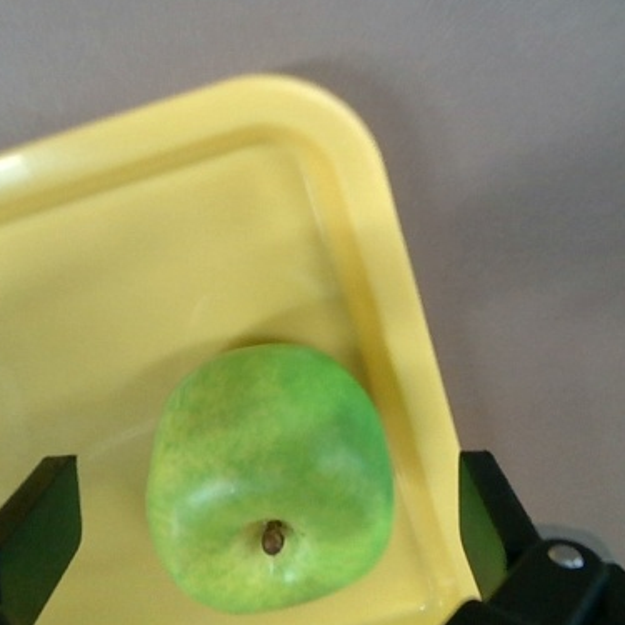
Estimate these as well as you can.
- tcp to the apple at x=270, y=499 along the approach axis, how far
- 13 millimetres more.
